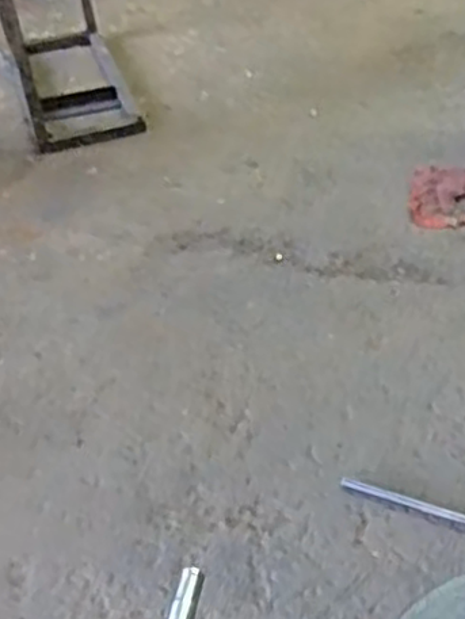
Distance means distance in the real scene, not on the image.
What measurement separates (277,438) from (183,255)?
45.5 centimetres

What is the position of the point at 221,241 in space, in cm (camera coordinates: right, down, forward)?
(-1.7, -11.7, 148.1)

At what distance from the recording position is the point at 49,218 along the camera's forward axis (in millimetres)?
1561

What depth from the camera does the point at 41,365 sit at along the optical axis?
1290mm

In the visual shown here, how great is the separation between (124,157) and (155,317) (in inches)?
19.82

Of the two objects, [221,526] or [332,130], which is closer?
[221,526]

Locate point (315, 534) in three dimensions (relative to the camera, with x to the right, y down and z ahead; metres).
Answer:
(0.101, 0.278, 0.999)

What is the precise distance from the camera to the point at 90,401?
120.9 centimetres

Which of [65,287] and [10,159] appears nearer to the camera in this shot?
[65,287]

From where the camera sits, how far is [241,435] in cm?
113.3

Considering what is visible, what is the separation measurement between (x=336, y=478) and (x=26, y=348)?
0.548 meters

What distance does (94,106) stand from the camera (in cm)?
187.7

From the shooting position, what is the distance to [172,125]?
1.790 meters

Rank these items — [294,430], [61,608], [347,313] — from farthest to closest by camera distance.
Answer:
[347,313]
[294,430]
[61,608]

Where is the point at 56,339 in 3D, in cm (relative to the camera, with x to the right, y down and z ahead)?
(-27.2, 4.9, 132.5)

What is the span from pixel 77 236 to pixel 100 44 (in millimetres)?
803

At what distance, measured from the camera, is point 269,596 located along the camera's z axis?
0.937 meters

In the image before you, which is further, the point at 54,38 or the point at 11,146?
the point at 54,38

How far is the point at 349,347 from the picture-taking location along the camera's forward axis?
4.027ft

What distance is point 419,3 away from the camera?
7.213 feet

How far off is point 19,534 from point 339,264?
0.679 m

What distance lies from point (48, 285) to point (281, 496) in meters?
0.594

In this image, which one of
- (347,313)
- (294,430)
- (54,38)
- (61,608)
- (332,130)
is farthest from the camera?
(54,38)
